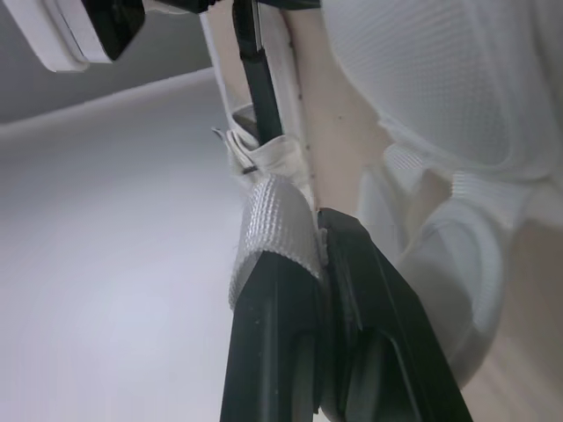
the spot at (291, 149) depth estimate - 376 mm
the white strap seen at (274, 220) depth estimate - 72 mm
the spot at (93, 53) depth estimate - 121 mm
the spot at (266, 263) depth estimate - 63 mm
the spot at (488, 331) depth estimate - 67 mm
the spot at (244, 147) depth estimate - 376 mm
